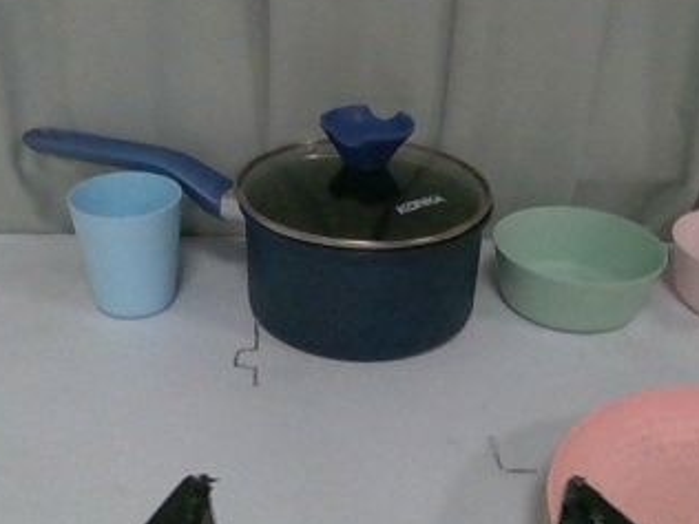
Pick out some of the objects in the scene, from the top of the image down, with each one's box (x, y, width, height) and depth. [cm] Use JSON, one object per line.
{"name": "dark blue saucepan", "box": [22, 106, 471, 254], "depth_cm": 52.3}
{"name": "light blue cup", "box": [69, 170, 112, 148], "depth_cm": 56.9}
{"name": "green bowl", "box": [493, 206, 175, 128], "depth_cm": 66.5}

